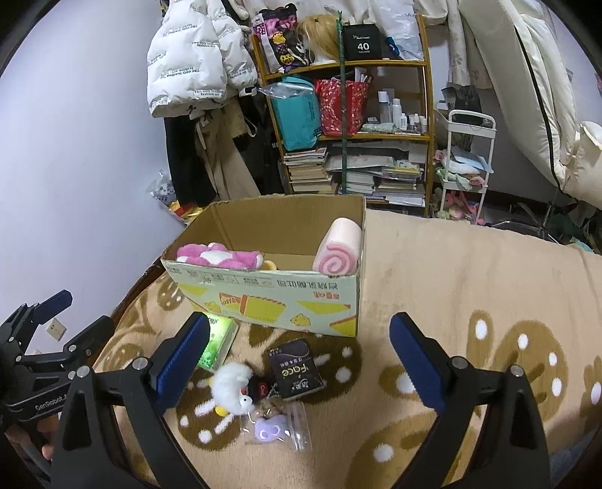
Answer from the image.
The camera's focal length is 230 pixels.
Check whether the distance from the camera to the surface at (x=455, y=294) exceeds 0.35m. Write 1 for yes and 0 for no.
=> 0
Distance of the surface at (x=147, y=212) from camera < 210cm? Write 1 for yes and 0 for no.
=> 1
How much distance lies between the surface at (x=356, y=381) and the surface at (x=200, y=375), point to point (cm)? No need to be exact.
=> Around 20cm.
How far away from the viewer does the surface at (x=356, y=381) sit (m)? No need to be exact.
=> Around 0.22m.
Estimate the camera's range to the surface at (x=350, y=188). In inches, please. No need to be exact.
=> Around 41in.
